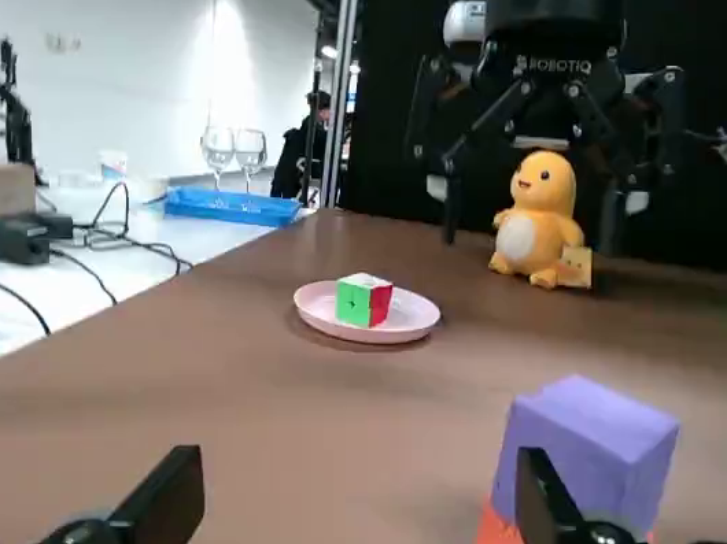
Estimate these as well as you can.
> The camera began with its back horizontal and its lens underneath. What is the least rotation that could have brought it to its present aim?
75°.
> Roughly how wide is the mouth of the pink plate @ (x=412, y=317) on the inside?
6.3 inches.
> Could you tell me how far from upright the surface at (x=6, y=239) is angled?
6°.
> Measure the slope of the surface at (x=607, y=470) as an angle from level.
88°.
